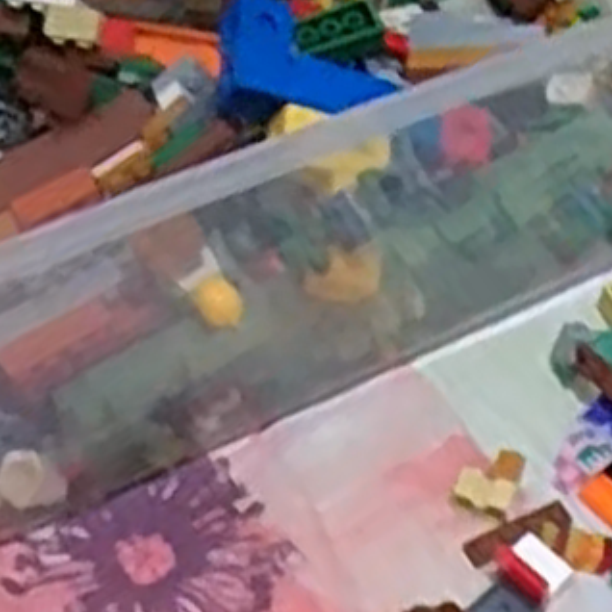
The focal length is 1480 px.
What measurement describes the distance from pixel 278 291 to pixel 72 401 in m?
0.064

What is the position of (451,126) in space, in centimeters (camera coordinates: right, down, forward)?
(4.3, -5.3, 43.1)

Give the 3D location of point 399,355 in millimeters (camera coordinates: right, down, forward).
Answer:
(28, 15, 449)

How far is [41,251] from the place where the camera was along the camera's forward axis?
12.79 inches

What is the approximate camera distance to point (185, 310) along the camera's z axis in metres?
0.412

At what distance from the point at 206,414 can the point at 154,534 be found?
3.6cm

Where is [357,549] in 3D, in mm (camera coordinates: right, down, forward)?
(14, 66, 402)

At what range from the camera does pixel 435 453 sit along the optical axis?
1.389 ft

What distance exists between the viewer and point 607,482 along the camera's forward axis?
0.419 meters

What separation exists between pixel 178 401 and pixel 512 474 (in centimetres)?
9.6

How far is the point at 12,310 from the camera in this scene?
0.418 metres

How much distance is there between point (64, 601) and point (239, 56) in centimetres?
15.5

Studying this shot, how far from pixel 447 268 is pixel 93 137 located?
114 millimetres

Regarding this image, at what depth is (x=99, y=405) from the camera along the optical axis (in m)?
0.404

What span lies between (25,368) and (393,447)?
105 mm

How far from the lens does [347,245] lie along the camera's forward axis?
1.316 ft

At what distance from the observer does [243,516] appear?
0.409 meters

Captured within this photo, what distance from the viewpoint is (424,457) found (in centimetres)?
42.3
